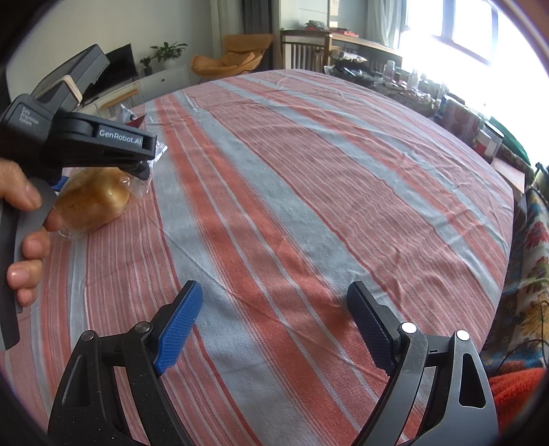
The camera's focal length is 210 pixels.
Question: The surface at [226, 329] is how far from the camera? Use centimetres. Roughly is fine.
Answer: 11 centimeters.

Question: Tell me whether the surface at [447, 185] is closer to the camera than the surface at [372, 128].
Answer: Yes.

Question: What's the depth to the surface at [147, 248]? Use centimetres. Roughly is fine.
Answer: 14 centimeters.

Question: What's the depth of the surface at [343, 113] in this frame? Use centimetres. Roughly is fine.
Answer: 29 centimeters.

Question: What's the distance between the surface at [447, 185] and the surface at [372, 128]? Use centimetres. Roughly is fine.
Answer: 13 centimeters.

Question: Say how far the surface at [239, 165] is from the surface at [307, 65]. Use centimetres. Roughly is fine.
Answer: 212 centimeters.

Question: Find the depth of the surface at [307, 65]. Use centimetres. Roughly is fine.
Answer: 162 centimeters.

